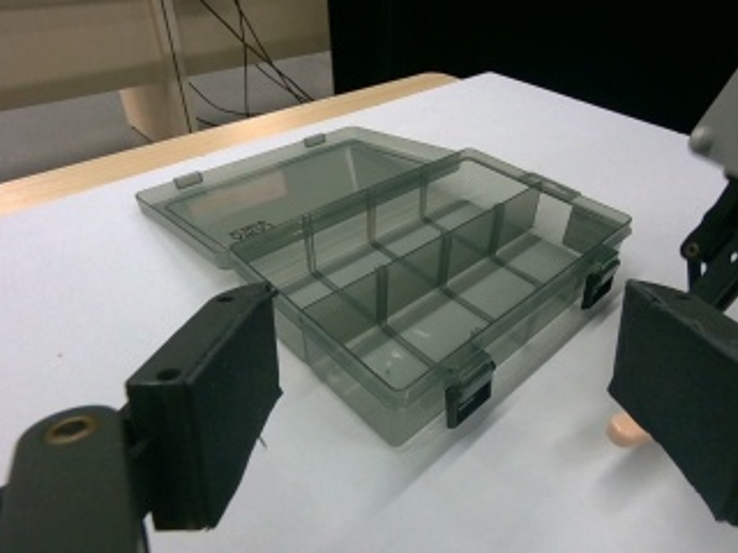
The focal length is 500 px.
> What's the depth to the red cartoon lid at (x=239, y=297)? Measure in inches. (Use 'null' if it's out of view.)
null
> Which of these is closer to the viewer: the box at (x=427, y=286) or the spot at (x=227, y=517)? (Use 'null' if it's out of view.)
The spot at (x=227, y=517) is nearer.
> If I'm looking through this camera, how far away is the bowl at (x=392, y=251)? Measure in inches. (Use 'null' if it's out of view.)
null
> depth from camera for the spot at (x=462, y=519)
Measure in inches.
It's 7.9 in away.
